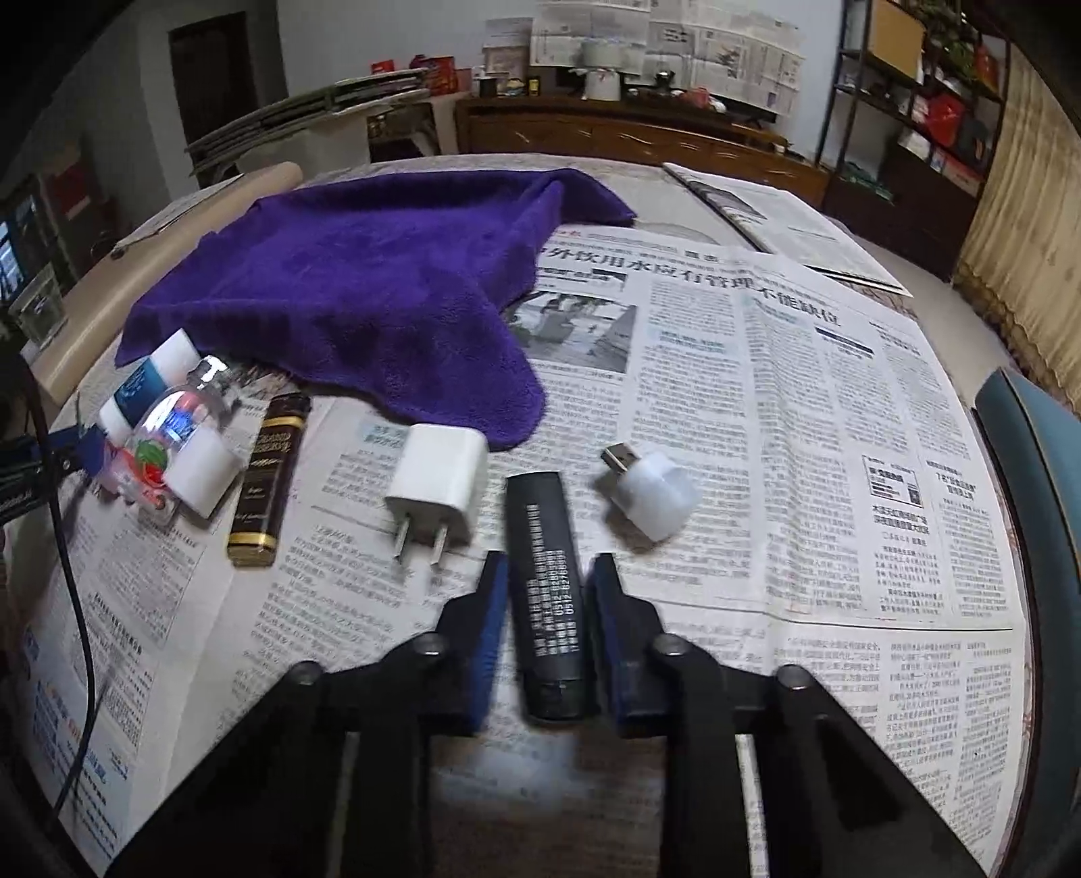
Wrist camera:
Which object, the black lighter near 548,595 or the brown lighter near 267,473, has more distance to the camera?
A: the brown lighter
B: the black lighter

A: the brown lighter

What is the true length of the white USB light near 652,497, not its size in pixels?
A: 1.3cm
B: 3.7cm
C: 2.2cm

B: 3.7cm

Compute the depth of the white charger plug near 436,480 in camera coordinates.
A: 24.1cm
B: 12.1cm
C: 6.1cm

B: 12.1cm

What does the white USB light near 652,497 measure across?
A: 0.5cm
B: 2.3cm
C: 1.1cm
D: 4.9cm

B: 2.3cm

Where along the depth axis is the white USB light near 652,497, counting from the camera?
A: 12.5cm
B: 8.6cm

A: 12.5cm

